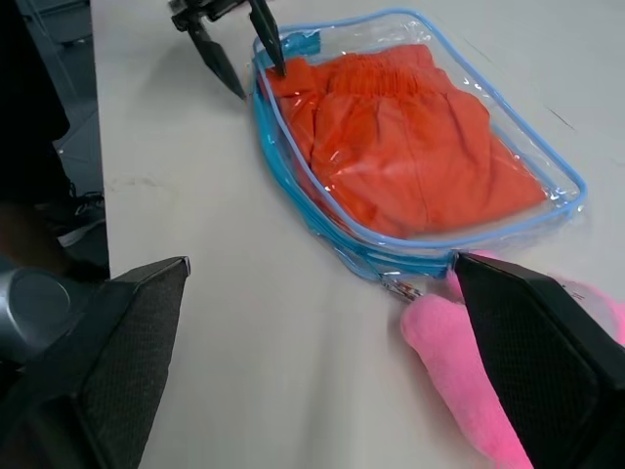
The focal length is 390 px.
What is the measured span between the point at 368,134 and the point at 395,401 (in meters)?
0.177

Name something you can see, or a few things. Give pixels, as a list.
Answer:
- pouch (571,187)

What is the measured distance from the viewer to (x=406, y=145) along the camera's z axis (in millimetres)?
271

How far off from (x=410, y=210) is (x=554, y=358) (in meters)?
0.190

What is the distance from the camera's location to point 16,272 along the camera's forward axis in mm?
338

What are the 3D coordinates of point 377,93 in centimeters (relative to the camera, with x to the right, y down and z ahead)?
(5.6, -11.1, 29.6)

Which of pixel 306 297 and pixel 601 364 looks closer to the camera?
pixel 601 364

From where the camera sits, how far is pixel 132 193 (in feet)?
0.901

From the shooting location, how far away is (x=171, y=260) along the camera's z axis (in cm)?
9.6

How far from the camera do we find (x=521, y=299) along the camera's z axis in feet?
0.235

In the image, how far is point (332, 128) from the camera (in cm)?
27.3

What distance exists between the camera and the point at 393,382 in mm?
202

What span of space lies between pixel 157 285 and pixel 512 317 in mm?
72

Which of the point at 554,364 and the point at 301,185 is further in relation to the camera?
the point at 301,185

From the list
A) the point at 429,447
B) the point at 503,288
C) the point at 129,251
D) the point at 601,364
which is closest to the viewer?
the point at 601,364

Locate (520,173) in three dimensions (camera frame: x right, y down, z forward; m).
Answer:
(0.154, -0.045, 0.270)

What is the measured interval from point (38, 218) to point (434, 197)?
86.5 centimetres

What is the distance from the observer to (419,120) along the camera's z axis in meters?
0.281
